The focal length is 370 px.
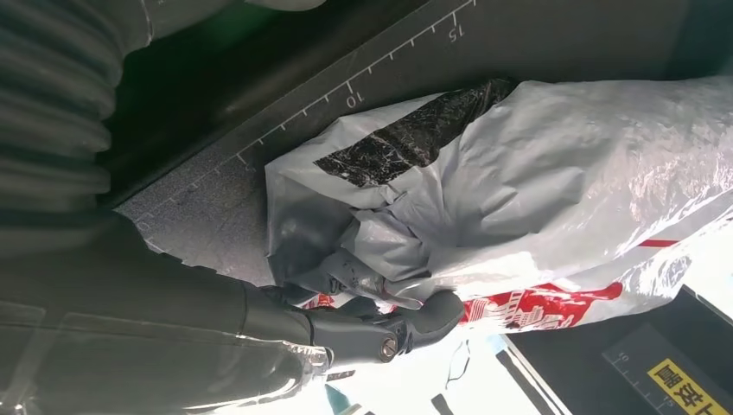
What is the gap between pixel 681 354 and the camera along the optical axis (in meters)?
0.286

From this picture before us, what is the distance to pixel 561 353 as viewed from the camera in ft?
1.044

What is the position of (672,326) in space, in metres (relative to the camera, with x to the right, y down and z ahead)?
(0.247, 0.092, 0.297)

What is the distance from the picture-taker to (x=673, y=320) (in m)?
0.299

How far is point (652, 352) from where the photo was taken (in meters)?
0.293

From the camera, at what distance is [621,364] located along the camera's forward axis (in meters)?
0.297

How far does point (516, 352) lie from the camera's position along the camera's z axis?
33.3cm

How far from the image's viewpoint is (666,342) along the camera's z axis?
11.53 inches

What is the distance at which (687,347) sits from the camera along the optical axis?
0.940ft

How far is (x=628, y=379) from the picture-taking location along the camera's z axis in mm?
290
